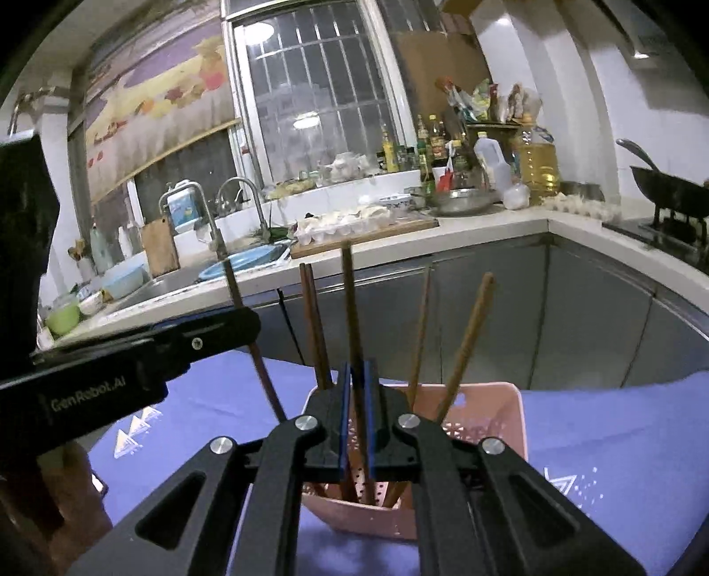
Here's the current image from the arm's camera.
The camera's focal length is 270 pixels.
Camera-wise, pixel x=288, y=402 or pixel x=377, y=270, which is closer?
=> Pixel x=288, y=402
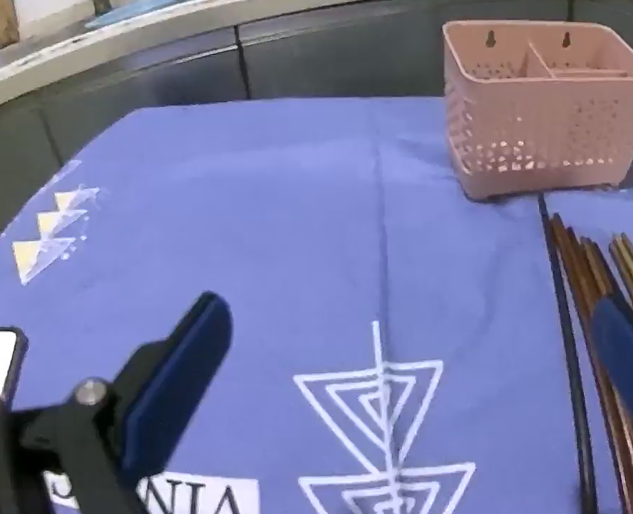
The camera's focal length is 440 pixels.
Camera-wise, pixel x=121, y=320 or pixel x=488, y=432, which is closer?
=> Pixel x=488, y=432
